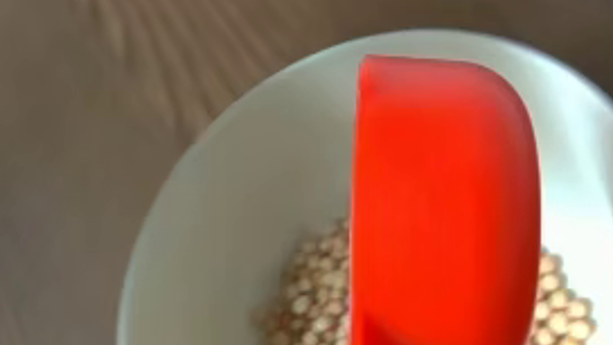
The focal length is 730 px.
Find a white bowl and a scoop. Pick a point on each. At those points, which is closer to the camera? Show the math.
White bowl: at (253, 192), depth ≈ 27.1 cm
Scoop: at (445, 163), depth ≈ 10.6 cm
Compare the depths: 10.6 < 27.1
Closer to the camera: scoop
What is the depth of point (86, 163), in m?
0.416
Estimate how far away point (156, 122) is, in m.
0.407
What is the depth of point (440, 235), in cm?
10.3
